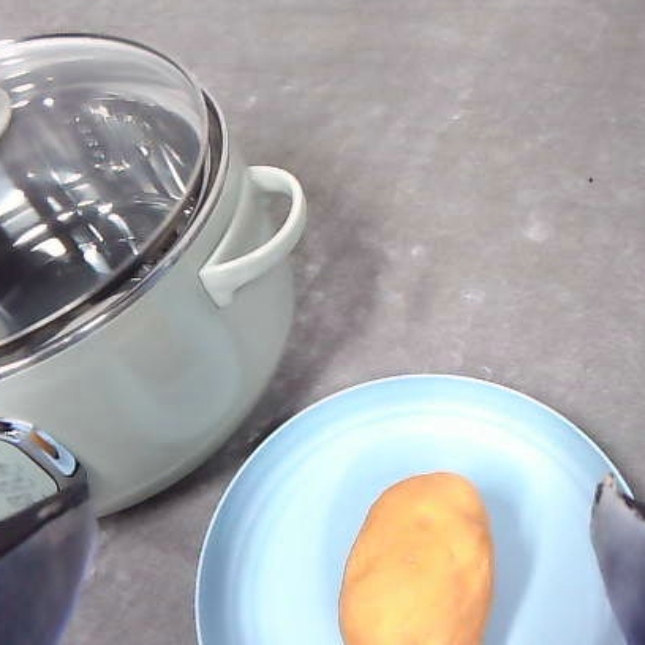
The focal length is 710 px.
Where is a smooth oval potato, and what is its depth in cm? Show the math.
Position in the image: (419, 571)
Opposite edges: (342, 588), (492, 588)
Apparent span = 492 - 342 = 150 px
Real span ≈ 6.0 cm
Depth = focal length × real span / apparent span = 710 × 6.0 / 150 = 28.4 cm
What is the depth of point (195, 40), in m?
0.688
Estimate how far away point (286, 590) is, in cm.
34.0
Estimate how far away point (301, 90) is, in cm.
60.0
